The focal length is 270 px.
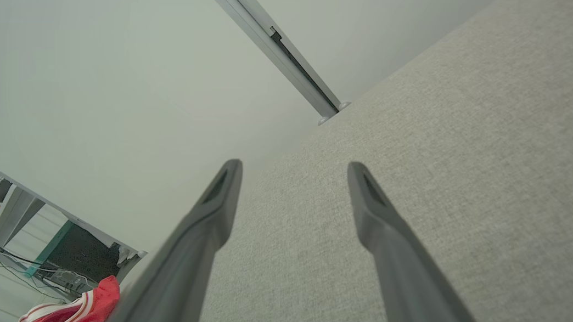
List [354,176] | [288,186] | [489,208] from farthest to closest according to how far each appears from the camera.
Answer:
[288,186] → [489,208] → [354,176]

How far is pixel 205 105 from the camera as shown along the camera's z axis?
2.369 feet

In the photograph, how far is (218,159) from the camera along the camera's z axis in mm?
826

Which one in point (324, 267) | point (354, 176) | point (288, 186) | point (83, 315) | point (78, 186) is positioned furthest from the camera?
point (78, 186)

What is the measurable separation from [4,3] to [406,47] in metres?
0.94

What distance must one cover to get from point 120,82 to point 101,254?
183.7 centimetres

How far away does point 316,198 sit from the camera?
0.28 metres

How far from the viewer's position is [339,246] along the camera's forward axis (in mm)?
220

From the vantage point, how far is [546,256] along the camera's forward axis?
12.6 cm

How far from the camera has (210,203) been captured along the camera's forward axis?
3.35 inches

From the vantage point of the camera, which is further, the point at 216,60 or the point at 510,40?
the point at 216,60

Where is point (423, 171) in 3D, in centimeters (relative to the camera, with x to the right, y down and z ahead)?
(10.9, 0.9, 20.9)

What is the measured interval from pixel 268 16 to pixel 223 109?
0.871 feet

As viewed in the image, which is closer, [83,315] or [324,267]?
[324,267]

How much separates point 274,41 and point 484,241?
592 millimetres

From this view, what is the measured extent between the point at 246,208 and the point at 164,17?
0.49 meters

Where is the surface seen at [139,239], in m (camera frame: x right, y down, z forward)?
(-0.590, 0.316, 1.098)

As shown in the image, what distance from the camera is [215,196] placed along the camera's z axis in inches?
3.45

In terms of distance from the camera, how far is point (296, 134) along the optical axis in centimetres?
75.4

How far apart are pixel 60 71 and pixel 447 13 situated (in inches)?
37.19

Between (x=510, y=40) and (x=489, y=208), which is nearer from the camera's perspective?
(x=489, y=208)

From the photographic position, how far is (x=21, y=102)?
0.76m

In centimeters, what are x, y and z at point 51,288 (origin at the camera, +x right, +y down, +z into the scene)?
(-161.6, 88.0, 185.4)
